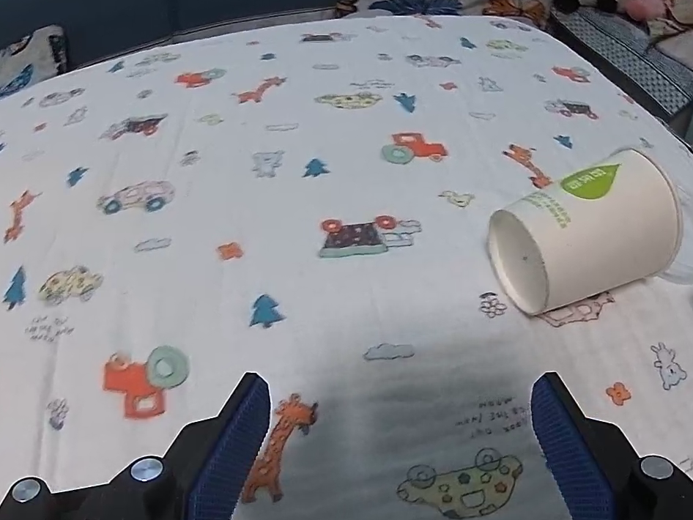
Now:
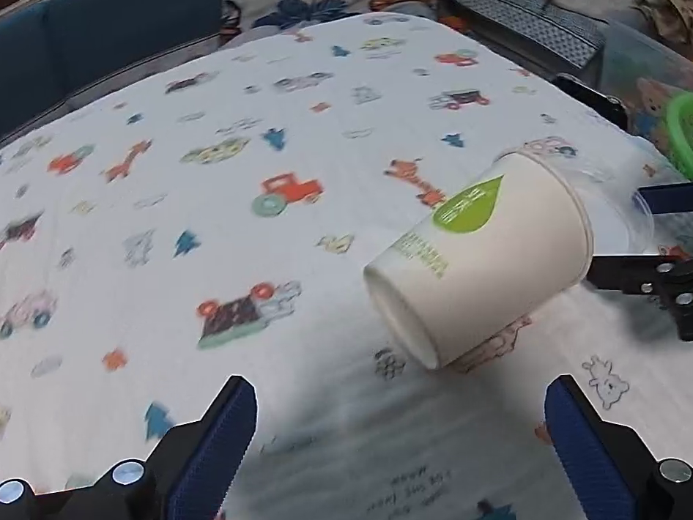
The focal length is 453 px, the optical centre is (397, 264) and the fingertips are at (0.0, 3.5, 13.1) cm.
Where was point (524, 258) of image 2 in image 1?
[625, 238]
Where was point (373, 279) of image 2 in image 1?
[499, 225]
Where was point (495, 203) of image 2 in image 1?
[612, 183]
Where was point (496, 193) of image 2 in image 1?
[613, 176]
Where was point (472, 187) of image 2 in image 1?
[594, 167]
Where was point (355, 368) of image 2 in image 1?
[462, 301]
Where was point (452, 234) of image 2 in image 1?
[576, 197]
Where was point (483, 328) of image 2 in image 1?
[583, 287]
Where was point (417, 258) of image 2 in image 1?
[546, 209]
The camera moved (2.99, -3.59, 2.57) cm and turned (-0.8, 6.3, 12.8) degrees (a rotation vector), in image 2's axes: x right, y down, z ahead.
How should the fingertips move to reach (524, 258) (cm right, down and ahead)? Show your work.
Match in image 1: (625, 238)
Lens distortion: too large to triangulate
Estimated depth ~ 16.9 cm
Right of the camera ~ 4.9 cm
Down from the camera ~ -0.2 cm
Offset = (right, down, depth) - fingertips = (4.9, -0.2, 16.9) - (0.0, 3.5, 13.1) = (4.9, -3.7, 3.8) cm
Between the fingers? no
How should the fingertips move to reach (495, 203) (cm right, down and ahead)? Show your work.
Match in image 1: (612, 183)
Lens distortion: too large to triangulate
Estimated depth ~ 17.5 cm
Right of the camera = (x - centre x) * depth / focal length = (495 - 397) * 17.5 / 453 = 3.8 cm
Down from the camera = (y - centre y) * depth / focal length = (203 - 264) * 17.5 / 453 = -2.4 cm
Offset = (right, down, depth) - fingertips = (3.8, -2.4, 17.5) - (0.0, 3.5, 13.1) = (3.8, -5.9, 4.4) cm
Between the fingers? no
